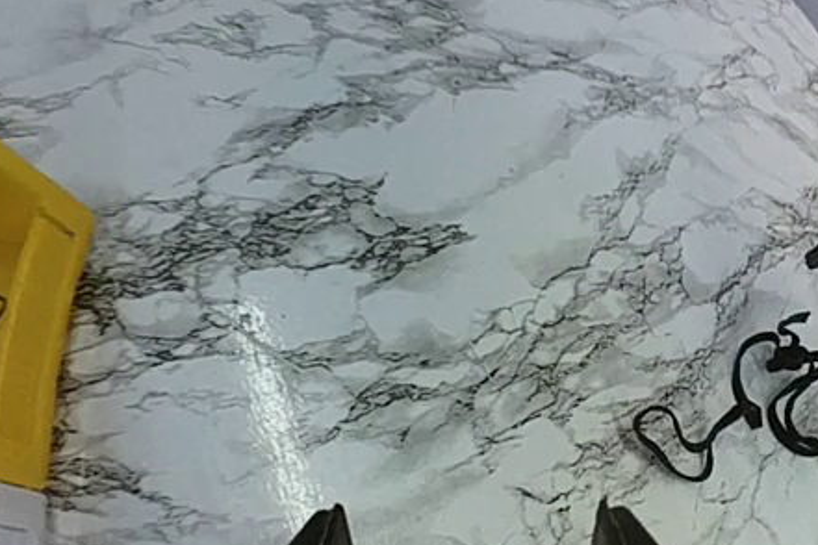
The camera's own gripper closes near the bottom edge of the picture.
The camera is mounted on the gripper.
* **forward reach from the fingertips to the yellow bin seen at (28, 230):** 13.6 cm
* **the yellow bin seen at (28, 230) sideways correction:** Left by 18.7 cm
